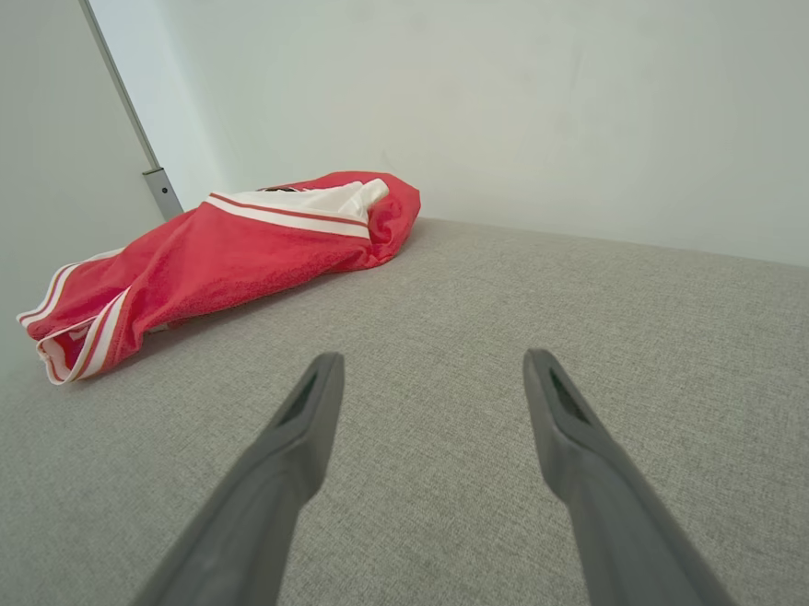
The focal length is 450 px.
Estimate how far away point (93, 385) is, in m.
0.324
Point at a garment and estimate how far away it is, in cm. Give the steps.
Pixel: (228, 253)
Edges: (27, 334), (409, 185)
Size in the image = √((409 - 27)² + (334 - 185)²) = 410 px
Actual size ≈ 34.9 cm
Distance = focal length · actual size / size in the image = 450 · 34.9 / 410 = 38.3 cm
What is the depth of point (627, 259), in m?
0.331
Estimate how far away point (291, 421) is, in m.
0.087
